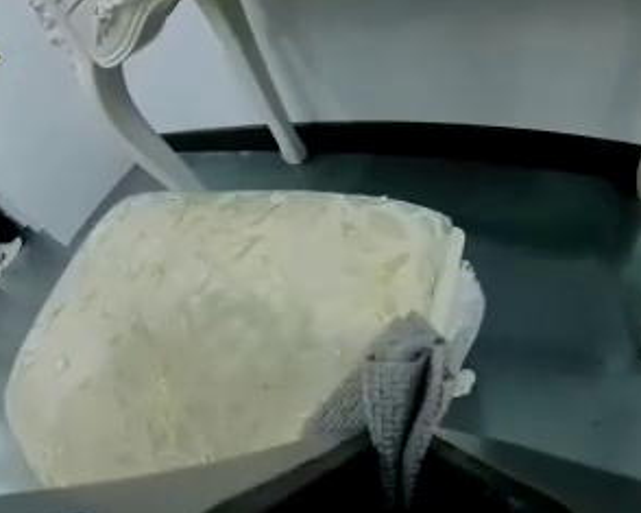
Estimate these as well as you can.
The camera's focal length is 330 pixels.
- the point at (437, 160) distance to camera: 31 inches
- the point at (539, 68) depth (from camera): 19 inches
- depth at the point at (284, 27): 28 inches
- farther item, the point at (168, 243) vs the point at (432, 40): the point at (432, 40)
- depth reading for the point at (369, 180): 33 inches
